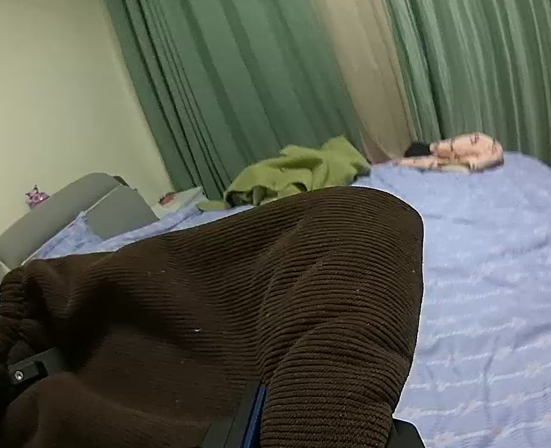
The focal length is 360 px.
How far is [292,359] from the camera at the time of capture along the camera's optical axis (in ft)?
0.329

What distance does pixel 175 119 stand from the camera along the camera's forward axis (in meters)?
2.407

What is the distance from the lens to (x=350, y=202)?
0.150 metres

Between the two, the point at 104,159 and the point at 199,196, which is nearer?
the point at 104,159

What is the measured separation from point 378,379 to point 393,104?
7.309ft

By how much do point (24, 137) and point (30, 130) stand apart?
0.213 feet

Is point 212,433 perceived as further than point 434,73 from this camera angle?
No

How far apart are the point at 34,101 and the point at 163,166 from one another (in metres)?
1.216

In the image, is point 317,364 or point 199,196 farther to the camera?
point 199,196

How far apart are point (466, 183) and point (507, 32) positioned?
1398 mm

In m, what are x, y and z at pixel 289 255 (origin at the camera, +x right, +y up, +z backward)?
(0.005, -0.012, -0.137)

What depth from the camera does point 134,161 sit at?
2.446 m

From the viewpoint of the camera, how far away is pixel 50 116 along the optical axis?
5.810ft

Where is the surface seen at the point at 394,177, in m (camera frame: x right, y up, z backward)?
(0.445, 0.187, -1.304)

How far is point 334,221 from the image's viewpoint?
0.143 meters

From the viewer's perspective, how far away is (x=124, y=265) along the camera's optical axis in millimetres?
177

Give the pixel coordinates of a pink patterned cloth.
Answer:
(456, 152)

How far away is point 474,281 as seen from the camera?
656 mm
